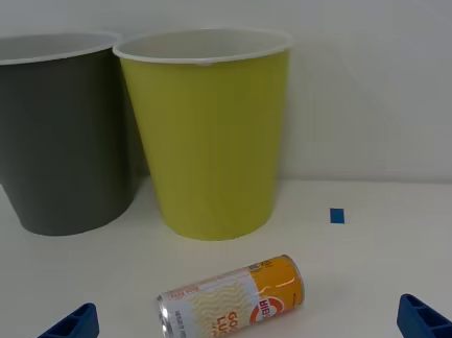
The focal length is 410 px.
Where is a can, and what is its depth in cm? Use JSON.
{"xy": [232, 304], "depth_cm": 36.6}
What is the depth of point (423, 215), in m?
0.56
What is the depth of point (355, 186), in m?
0.64
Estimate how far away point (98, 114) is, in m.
0.49
